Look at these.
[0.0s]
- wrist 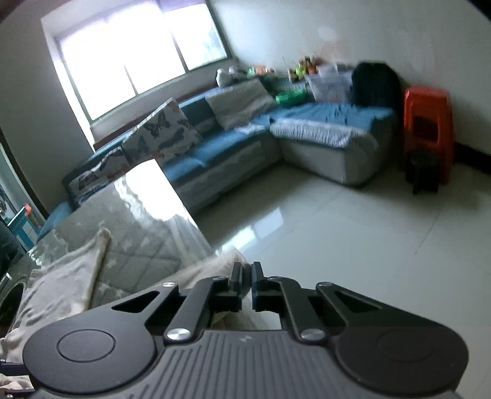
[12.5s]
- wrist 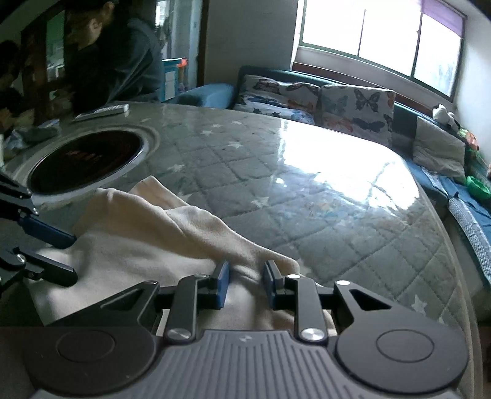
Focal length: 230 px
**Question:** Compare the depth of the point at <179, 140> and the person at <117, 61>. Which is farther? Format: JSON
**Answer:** {"value": "person at <117, 61>"}

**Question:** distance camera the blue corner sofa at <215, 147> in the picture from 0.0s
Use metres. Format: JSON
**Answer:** {"value_m": 1.7}

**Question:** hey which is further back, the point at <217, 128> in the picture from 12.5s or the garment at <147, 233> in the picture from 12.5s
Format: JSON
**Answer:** {"value": "point at <217, 128> in the picture from 12.5s"}

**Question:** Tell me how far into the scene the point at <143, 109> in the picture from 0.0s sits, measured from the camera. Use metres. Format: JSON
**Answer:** {"value_m": 2.3}

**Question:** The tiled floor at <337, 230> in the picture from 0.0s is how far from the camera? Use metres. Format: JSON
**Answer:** {"value_m": 1.1}

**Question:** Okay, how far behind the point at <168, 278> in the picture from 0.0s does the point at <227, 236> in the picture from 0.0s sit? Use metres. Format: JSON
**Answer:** {"value_m": 1.1}

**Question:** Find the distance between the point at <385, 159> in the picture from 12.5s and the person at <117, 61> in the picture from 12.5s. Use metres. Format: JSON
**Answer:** {"value_m": 0.8}

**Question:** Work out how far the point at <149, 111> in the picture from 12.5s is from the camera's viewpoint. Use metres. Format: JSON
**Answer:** {"value_m": 0.5}

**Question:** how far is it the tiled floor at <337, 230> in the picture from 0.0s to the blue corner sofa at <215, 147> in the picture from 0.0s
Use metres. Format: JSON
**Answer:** {"value_m": 1.1}

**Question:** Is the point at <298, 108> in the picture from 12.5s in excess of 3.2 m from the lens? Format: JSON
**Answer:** {"value": false}

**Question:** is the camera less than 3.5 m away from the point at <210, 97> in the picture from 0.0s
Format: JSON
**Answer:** {"value": true}

